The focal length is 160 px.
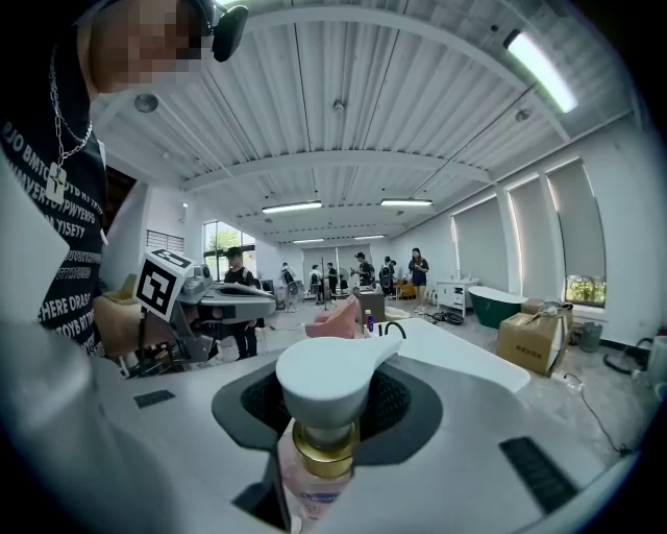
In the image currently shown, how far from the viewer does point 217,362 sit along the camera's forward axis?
1824mm

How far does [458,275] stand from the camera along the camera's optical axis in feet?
11.958

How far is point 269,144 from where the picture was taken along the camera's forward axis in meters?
1.625

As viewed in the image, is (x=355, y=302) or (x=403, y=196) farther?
(x=403, y=196)

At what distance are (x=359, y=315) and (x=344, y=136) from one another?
2.994 metres

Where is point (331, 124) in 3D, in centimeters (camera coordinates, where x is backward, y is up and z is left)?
(-143.6, 168.6, -1.3)

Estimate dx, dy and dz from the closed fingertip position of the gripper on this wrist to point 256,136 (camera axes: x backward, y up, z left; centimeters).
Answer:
(-133.6, 166.2, 88.1)

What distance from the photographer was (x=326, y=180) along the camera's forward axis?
8.804ft

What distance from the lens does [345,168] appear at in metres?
2.326

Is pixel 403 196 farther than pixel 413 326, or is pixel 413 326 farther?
pixel 403 196

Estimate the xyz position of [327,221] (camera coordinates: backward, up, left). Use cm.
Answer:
(-490.2, 154.8, 9.9)

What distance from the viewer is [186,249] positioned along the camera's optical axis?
2.116 meters

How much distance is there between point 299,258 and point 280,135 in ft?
16.450

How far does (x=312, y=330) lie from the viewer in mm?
1947

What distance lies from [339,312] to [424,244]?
4.676 metres

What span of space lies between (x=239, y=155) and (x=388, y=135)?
79.17 inches

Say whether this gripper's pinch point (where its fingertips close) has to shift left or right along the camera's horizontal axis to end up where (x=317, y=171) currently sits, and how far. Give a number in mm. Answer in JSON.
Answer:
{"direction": "left", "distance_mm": 217}

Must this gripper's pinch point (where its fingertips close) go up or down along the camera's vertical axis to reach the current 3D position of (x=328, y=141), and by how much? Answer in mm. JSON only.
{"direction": "up", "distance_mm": 1727}

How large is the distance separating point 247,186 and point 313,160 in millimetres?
1406

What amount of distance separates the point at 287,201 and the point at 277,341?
9.798 ft

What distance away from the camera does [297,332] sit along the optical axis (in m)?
3.250

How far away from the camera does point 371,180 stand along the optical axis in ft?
9.012

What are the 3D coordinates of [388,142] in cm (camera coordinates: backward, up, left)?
(-172.7, 174.4, -78.5)

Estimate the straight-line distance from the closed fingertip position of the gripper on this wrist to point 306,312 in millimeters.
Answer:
5051

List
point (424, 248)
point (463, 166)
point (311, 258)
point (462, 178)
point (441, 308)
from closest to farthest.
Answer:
point (463, 166), point (462, 178), point (441, 308), point (424, 248), point (311, 258)

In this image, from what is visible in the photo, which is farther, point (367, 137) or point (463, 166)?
point (463, 166)

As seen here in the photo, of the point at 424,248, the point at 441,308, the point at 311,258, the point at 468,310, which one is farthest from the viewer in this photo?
the point at 311,258
